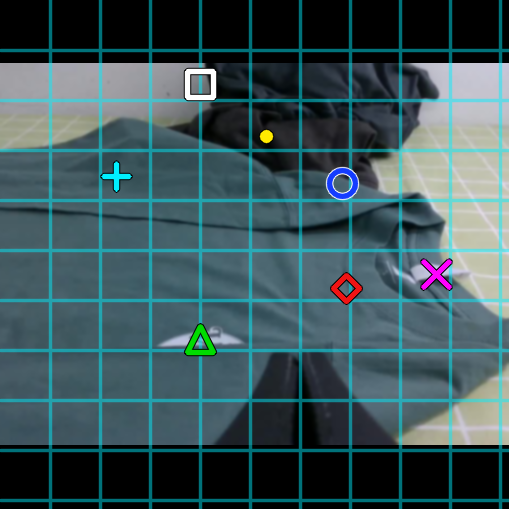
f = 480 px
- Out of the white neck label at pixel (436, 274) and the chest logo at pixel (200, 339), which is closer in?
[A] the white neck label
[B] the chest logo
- B
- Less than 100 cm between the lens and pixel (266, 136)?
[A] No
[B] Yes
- B
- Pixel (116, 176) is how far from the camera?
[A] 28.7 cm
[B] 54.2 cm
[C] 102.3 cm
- B
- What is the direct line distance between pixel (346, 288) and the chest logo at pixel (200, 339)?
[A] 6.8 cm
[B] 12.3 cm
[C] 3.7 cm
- B
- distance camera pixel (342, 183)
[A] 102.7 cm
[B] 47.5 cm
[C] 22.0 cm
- B
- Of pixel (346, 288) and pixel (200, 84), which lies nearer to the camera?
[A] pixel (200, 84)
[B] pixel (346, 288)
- B
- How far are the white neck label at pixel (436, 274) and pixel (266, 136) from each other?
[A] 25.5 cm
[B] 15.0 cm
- A
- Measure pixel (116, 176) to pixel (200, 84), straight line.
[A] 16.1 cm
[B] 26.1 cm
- B
